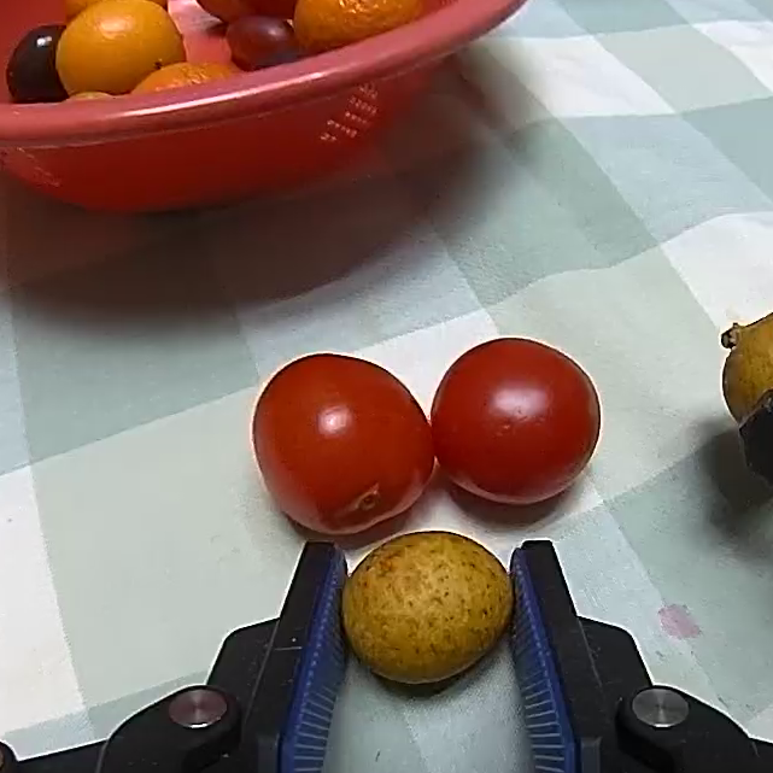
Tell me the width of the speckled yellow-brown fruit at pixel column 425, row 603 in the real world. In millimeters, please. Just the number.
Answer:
24
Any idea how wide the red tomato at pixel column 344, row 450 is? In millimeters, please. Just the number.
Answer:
29
